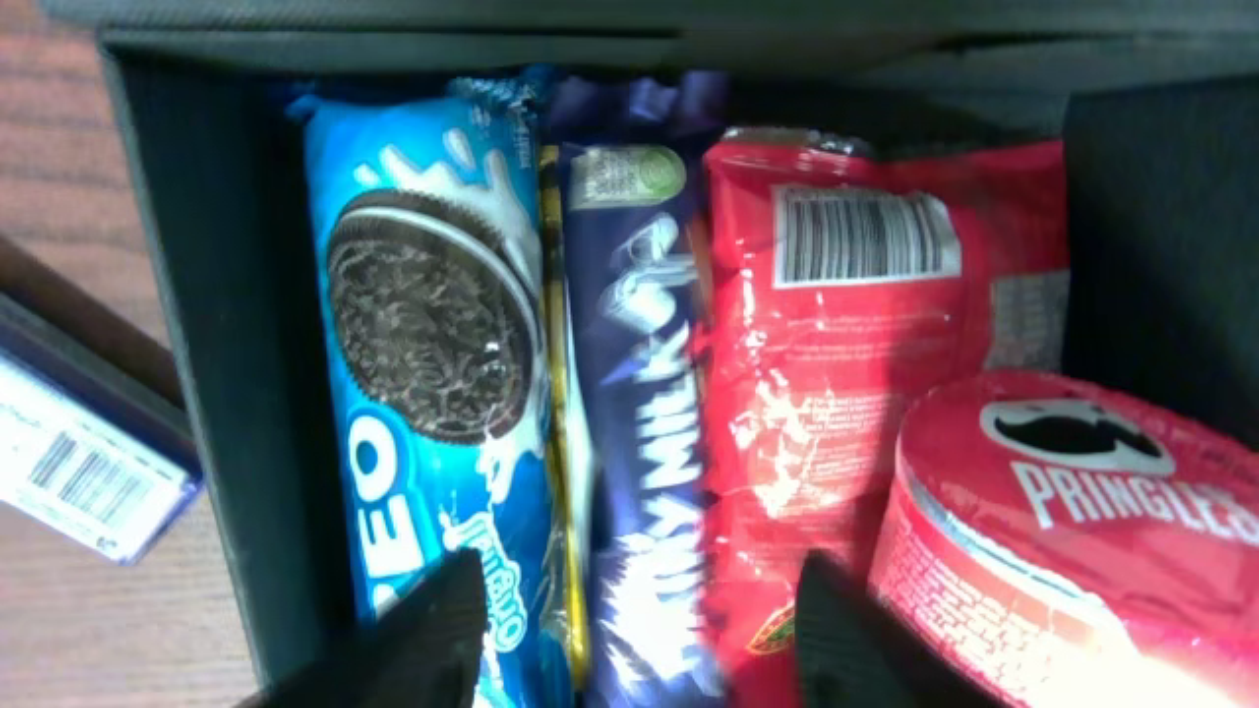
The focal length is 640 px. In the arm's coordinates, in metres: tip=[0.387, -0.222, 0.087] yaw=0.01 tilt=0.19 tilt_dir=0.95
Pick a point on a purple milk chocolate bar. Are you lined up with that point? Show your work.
Purple milk chocolate bar: pixel (640, 396)
Where the gripper would land: (608, 458)
Offset right in the picture ~ 0.007 m
Offset up in the picture ~ 0.014 m
Picture right, in the arm's axes = (cos(yaw), sin(yaw)) = (cos(0.01), sin(0.01)) = (1.000, 0.010)
Picture up, in the arm's axes = (-sin(yaw), cos(yaw)) = (-0.010, 1.000)
Move = offset right * picture right + offset up * picture up = 0.007 * (1.000, 0.010) + 0.014 * (-0.010, 1.000) = (0.007, 0.014) m
New position = tip + move = (0.387, -0.222) + (0.007, 0.014) = (0.394, -0.208) m
Distance to move = sqrt(0.007**2 + 0.014**2) = 0.016 m
Lined up (within 0.02 m)? 0.016 < 0.02, so yes
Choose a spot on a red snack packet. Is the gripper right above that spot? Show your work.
Red snack packet: pixel (827, 374)
Where the gripper would land: (608, 458)
Offset right in the picture ~ 0.048 m
Offset up in the picture ~ 0.016 m
Picture right, in the arm's axes = (cos(yaw), sin(yaw)) = (cos(0.01), sin(0.01)) = (1.000, 0.010)
Picture up, in the arm's axes = (-sin(yaw), cos(yaw)) = (-0.010, 1.000)
Move = offset right * picture right + offset up * picture up = 0.048 * (1.000, 0.010) + 0.016 * (-0.010, 1.000) = (0.048, 0.016) m
New position = tip + move = (0.387, -0.222) + (0.048, 0.016) = (0.435, -0.206) m
Distance to move = sqrt(0.048**2 + 0.016**2) = 0.051 m
Lined up (within 0.02 m)? 0.051 >= 0.02, so no
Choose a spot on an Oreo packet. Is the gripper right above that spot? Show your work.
Oreo packet: pixel (423, 335)
Where the gripper would land: (608, 458)
Offset right in the picture ~ -0.034 m
Offset up in the picture ~ 0.028 m
Picture right, in the arm's axes = (cos(yaw), sin(yaw)) = (cos(0.01), sin(0.01)) = (1.000, 0.010)
Picture up, in the arm's axes = (-sin(yaw), cos(yaw)) = (-0.010, 1.000)
Move = offset right * picture right + offset up * picture up = -0.034 * (1.000, 0.010) + 0.028 * (-0.010, 1.000) = (-0.034, 0.028) m
New position = tip + move = (0.387, -0.222) + (-0.034, 0.028) = (0.353, -0.194) m
Distance to move = sqrt((-0.034)**2 + 0.028**2) = 0.044 m
Lined up (within 0.02 m)? 0.044 >= 0.02, so no
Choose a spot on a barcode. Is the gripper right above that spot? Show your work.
Barcode: pixel (77, 451)
Where the gripper would land: (608, 458)
Offset right in the picture ~ -0.129 m
Offset up in the picture ~ -0.010 m
Picture right, in the arm's axes = (cos(yaw), sin(yaw)) = (cos(0.01), sin(0.01)) = (1.000, 0.010)
Picture up, in the arm's axes = (-sin(yaw), cos(yaw)) = (-0.010, 1.000)
Move = offset right * picture right + offset up * picture up = -0.129 * (1.000, 0.010) + (-0.010) * (-0.010, 1.000) = (-0.129, -0.011) m
New position = tip + move = (0.387, -0.222) + (-0.129, -0.011) = (0.258, -0.233) m
Distance to move = sqrt((-0.129)**2 + (-0.011)**2) = 0.129 m
Lined up (within 0.02 m)? 0.129 >= 0.02, so no
